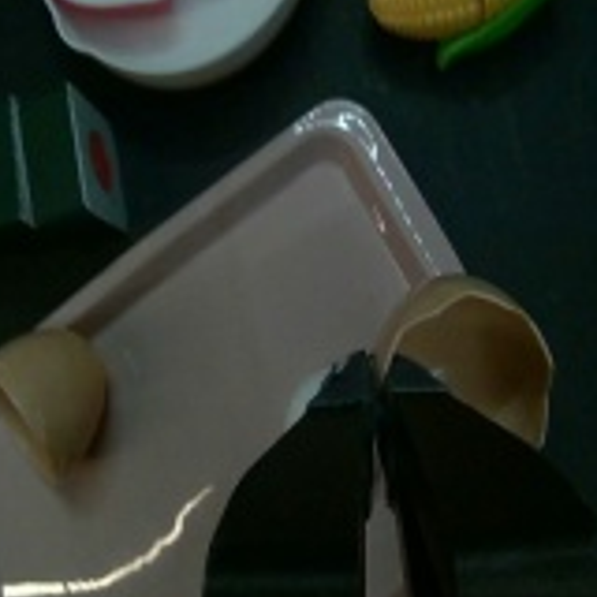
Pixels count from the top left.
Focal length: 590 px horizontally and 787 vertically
Operator: Estimate the real-world distance between the spot at <139, 546> and the spot at <54, 177>. I need it in millimeters. No need to be exact. Answer in a sentence.
Robot: I get 110 millimeters.
Operator: How far does the spot at <139, 546> lie from the point of view of this shot in millimeters? No need to be exact. Answer in a sentence.
Robot: I'd estimate 233 millimeters.
Operator: What's the distance to the spot at <54, 177> from the camera position in millimeters? No need to be exact. Tell me briefly.
Robot: Maybe 222 millimeters.
Operator: What is the depth value of the spot at <289, 255> in millimeters? No need to be exact. Tell me briefly.
Robot: Depth: 239 millimeters.
Operator: Compute the depth of the spot at <177, 50> in camera coordinates. I need it in millimeters. No need to be exact. Tell me briefly.
Robot: About 244 millimeters from the camera.
